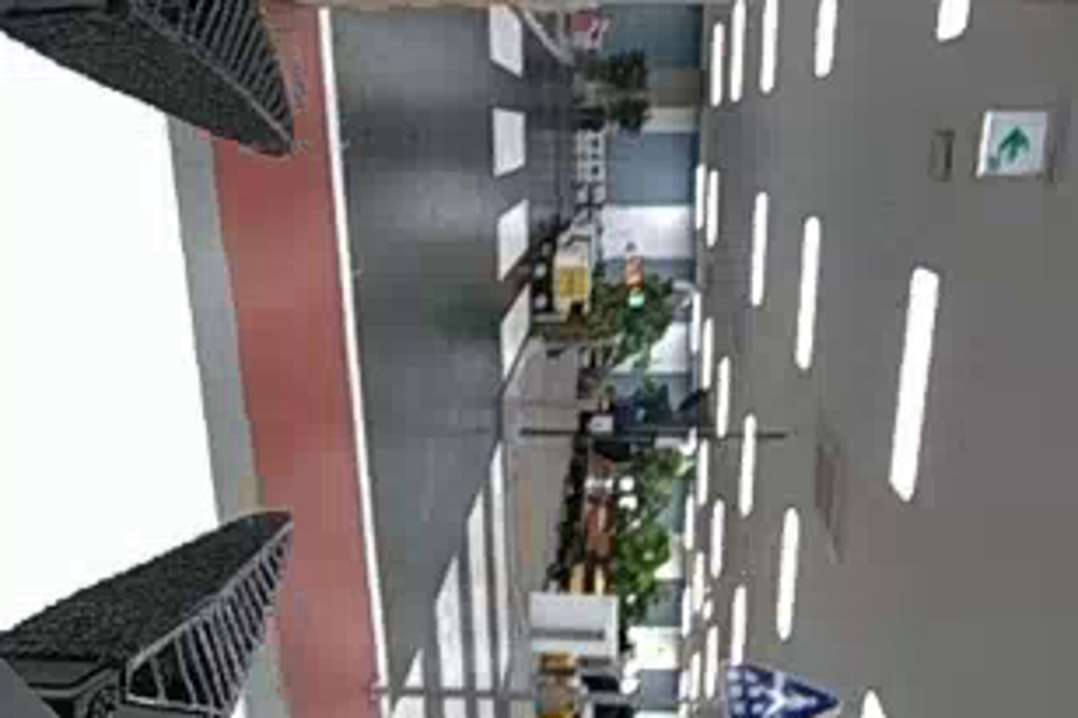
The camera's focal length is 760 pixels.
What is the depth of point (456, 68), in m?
5.060
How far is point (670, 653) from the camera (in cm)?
1423.4
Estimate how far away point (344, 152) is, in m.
3.001
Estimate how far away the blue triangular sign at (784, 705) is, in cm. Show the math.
Physical size ~ 46.2 cm
Endpoints: (729, 705), (838, 705)
Apparent size = 838 - 729 = 109 px
Distance from the camera = focal length * physical size / apparent size = 760 * 46.2 / 109 = 322.1 cm
